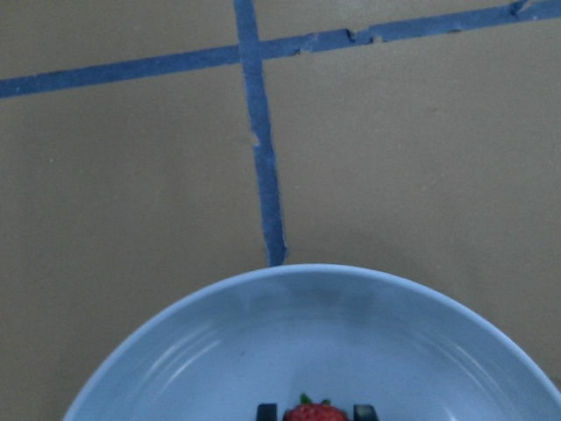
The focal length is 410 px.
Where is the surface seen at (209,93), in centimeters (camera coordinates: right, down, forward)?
(-3.4, -5.4, 19.1)

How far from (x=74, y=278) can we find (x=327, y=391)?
11.8cm

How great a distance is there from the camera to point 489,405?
0.16 metres

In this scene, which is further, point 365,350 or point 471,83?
point 471,83

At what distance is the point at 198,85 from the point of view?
0.19 m

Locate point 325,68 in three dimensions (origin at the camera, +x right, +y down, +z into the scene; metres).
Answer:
(0.021, -0.066, 0.191)

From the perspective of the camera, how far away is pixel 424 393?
16.2 cm

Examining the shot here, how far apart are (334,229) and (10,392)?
15.4 cm

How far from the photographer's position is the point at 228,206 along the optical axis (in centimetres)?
18.1

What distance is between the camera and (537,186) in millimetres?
178

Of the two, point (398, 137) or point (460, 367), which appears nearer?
point (460, 367)

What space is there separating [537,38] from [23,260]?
0.843 ft

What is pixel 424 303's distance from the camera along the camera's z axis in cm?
15.4

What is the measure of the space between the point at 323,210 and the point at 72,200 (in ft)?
0.37

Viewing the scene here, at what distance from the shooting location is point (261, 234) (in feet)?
0.58

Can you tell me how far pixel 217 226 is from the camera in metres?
0.18

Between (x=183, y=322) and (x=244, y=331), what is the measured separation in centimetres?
2.6

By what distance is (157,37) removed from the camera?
0.20 meters

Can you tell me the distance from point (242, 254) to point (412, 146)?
9.1 centimetres

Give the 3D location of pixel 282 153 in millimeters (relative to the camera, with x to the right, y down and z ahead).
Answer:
(1, -26, 185)

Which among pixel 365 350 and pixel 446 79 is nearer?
pixel 365 350
